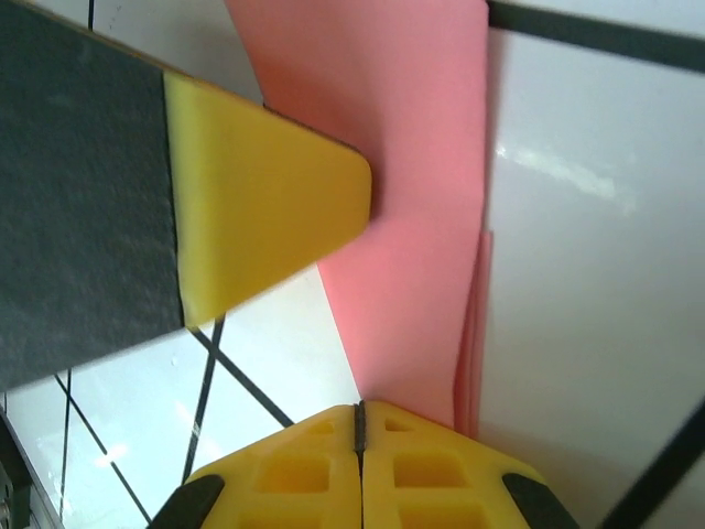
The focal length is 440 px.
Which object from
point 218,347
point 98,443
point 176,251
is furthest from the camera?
point 98,443

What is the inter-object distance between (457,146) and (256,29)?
0.06m

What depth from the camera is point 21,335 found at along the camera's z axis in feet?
0.20

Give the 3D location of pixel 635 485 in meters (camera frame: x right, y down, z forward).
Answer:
(0.044, 0.033, 0.066)

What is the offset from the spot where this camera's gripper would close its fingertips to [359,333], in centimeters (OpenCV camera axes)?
(0.0, -2.1, 0.0)

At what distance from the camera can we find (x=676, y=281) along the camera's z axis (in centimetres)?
5.9

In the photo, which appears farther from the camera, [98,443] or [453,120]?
[98,443]

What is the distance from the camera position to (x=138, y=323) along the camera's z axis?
0.06m

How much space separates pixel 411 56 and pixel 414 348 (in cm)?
5.4

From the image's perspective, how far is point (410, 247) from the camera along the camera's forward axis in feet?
0.27

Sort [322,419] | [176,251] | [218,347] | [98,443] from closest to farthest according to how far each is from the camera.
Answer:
[176,251], [322,419], [218,347], [98,443]

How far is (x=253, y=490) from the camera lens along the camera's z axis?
0.06 meters

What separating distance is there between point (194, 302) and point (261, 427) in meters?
0.07

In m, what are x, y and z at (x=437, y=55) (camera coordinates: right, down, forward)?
(0.015, -0.036, 0.074)

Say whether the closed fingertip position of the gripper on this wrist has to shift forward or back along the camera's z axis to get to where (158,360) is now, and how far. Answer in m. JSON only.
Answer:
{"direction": "forward", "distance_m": 0.062}

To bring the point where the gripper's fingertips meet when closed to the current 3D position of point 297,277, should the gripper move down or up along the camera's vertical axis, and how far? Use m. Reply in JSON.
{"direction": "up", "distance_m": 0.032}

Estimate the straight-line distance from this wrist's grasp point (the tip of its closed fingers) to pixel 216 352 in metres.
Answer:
0.06

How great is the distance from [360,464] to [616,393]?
41 millimetres

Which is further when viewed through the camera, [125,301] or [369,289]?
[369,289]

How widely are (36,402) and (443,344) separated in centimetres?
27.9

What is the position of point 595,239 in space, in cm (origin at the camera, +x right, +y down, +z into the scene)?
(3.7, -0.4, 6.5)

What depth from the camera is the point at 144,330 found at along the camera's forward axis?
0.06 m

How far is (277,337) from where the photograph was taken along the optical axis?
11.3 centimetres

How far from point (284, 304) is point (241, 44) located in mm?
65

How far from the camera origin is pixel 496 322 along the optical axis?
0.08m

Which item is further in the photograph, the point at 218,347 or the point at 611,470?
the point at 218,347

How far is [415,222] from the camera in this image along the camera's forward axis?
82mm
